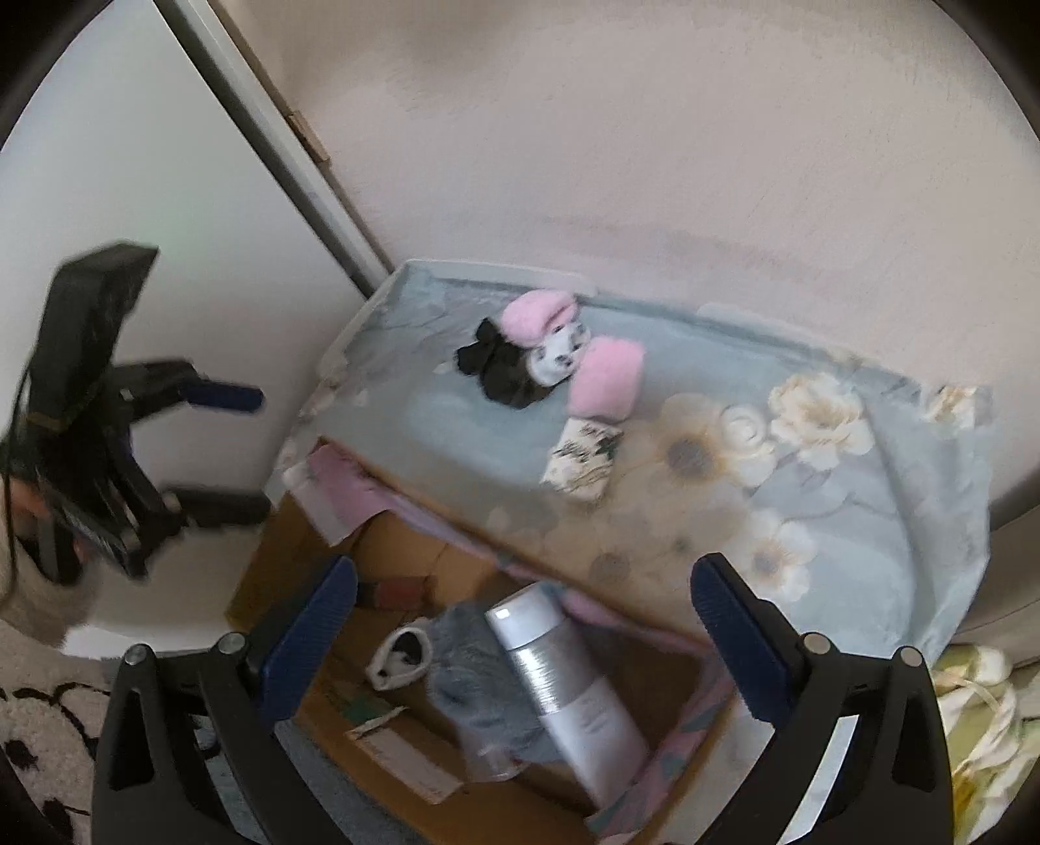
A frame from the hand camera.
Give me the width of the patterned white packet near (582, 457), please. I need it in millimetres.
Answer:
About 51mm.
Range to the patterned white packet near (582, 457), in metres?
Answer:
About 0.316m.
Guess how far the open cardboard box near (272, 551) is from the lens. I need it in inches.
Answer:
About 10.8in.
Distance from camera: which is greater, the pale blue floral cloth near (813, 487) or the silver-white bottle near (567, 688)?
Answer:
The pale blue floral cloth.
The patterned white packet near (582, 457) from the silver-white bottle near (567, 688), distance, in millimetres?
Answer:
About 182mm.
